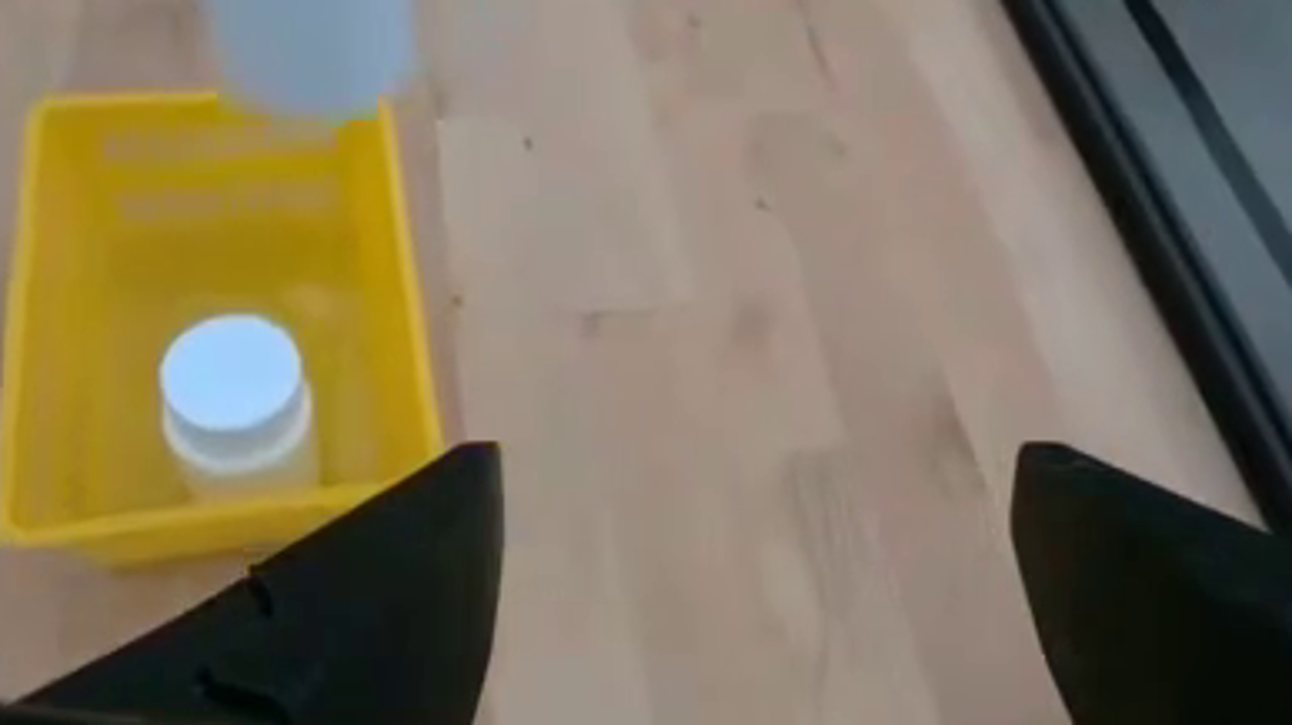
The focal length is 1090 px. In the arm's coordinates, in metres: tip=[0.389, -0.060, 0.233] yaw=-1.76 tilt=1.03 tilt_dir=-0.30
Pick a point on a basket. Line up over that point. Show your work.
Basket: pixel (201, 212)
Spot straight below the gripper: below the picture
Error right in the picture ≈ -0.132 m
Error up in the picture ≈ 0.203 m
Picture right, in the arm's axes = (cos(yaw), sin(yaw)) = (cos(-1.76), sin(-1.76)) = (-0.188, -0.982)
Picture up, in the arm's axes = (-sin(yaw), cos(yaw)) = (0.982, -0.188)
Move = error right · picture right + error up · picture up = -0.132 · (-0.188, -0.982) + 0.203 · (0.982, -0.188) = (0.224, 0.091) m
New position = tip + move = (0.389, -0.060) + (0.224, 0.091) = (0.613, 0.031) m
Length of the move = √(0.224² + 0.091²) = 0.242 m
Lined up before moving (within 0.02 m)? 0.242 ≥ 0.02, so no
